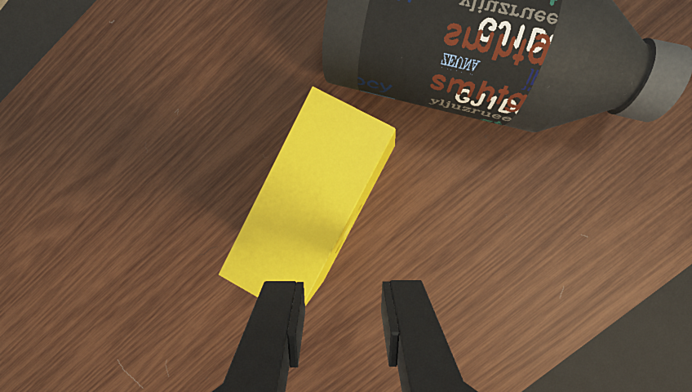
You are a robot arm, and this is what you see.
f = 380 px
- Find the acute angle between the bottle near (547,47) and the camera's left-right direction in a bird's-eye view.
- 15°
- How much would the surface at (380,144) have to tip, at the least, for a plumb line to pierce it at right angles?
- 1°
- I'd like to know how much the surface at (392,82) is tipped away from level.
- 65°
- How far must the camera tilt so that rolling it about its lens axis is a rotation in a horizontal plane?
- 7°
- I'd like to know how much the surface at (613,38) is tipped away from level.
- 32°
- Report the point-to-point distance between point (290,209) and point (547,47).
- 4 inches
